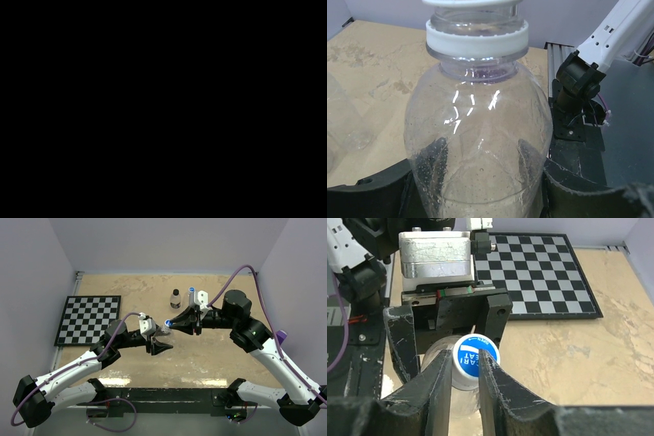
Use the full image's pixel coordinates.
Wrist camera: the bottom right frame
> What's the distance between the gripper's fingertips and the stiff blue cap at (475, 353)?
roughly 0.7 cm
